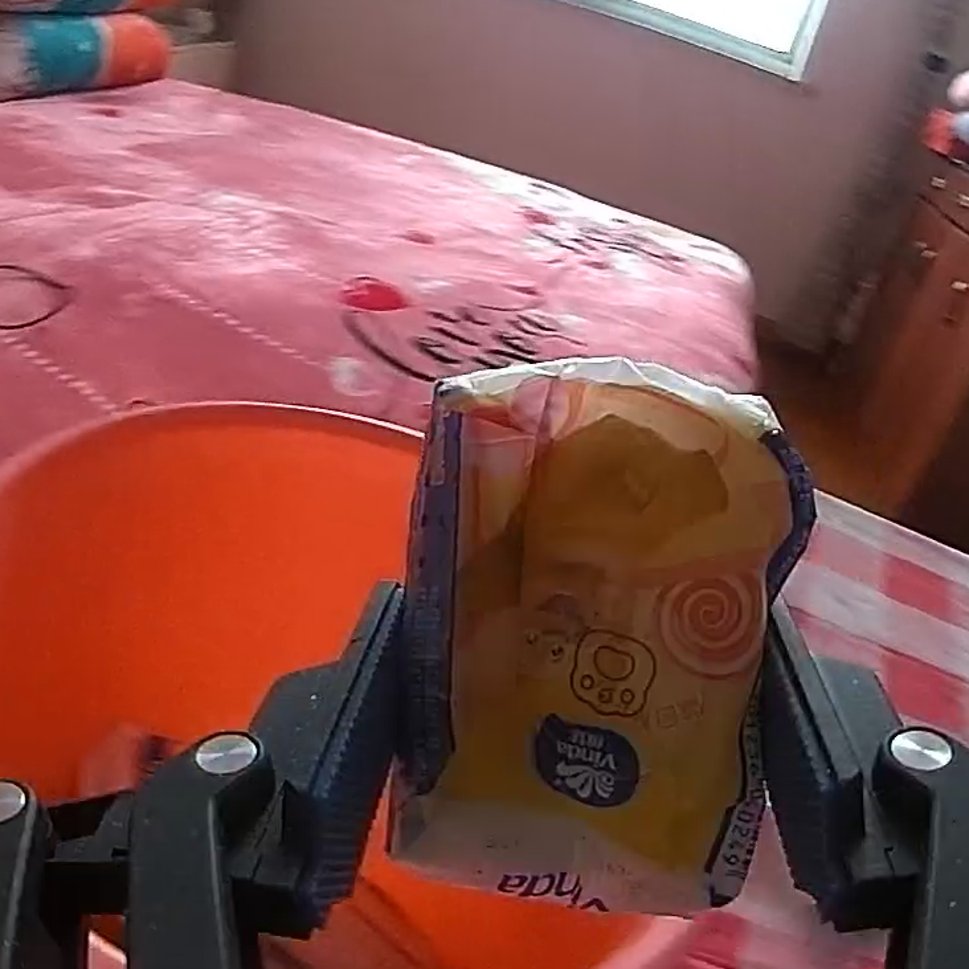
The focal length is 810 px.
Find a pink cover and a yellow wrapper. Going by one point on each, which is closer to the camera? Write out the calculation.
Pink cover: at (238, 246), depth ≈ 94.7 cm
Yellow wrapper: at (605, 522), depth ≈ 10.5 cm
Compare the depths: 10.5 < 94.7
Closer to the camera: yellow wrapper
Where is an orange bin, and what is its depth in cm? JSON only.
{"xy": [135, 576], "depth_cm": 23.7}
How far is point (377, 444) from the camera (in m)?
0.278
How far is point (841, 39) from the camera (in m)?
2.298
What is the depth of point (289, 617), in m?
0.281
